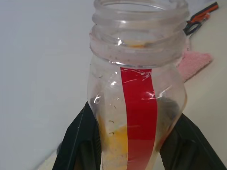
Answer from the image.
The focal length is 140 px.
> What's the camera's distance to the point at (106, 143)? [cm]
7.0 cm
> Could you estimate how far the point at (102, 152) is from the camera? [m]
0.075 m
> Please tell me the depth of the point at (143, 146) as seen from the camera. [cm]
6.5 cm
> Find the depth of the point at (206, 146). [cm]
6.3 cm
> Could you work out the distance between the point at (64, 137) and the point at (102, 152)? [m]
0.024 m
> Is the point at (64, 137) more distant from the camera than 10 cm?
no
